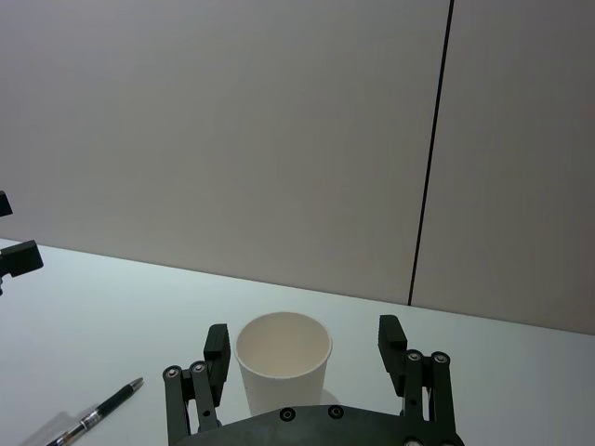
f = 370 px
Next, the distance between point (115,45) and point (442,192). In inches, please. About 20.4 in
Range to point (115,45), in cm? About 54.2 cm
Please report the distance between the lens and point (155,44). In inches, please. About 20.6 in
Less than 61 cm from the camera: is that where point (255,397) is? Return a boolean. True
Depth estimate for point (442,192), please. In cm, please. About 48.2 cm
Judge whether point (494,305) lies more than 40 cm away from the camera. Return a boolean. True
